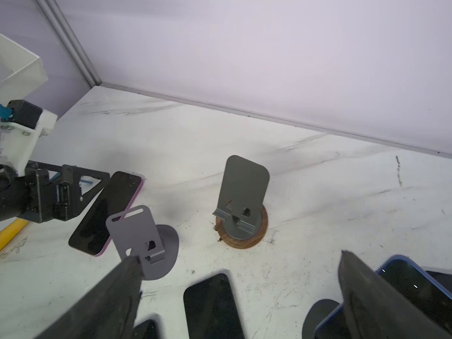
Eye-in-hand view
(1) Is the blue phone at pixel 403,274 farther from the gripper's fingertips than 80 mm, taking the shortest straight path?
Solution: yes
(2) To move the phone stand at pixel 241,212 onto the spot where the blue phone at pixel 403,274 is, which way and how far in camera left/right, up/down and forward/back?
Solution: right: 143 mm, down: 10 mm and back: 138 mm
